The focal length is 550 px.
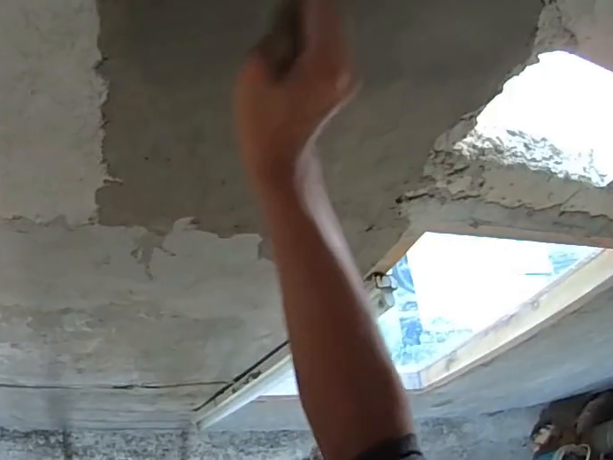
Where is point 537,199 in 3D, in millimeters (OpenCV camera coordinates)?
(376, -49, 817)

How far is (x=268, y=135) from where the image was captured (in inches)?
13.73

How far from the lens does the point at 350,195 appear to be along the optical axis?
2.381 ft

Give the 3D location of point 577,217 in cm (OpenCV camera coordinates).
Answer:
(49.8, -2.6, 89.5)

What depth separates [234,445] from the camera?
98.95 inches

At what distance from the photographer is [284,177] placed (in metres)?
0.36

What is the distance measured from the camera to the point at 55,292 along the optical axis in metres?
0.88

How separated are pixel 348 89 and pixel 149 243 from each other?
50.9 centimetres

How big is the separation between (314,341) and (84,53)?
30.8 cm

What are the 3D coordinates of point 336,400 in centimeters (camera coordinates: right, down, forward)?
(2.7, 12.1, 38.5)

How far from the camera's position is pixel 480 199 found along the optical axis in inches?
31.59

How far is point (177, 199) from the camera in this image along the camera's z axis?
671 mm

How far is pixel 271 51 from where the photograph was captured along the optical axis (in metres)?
0.32

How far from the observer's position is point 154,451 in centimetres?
231.2
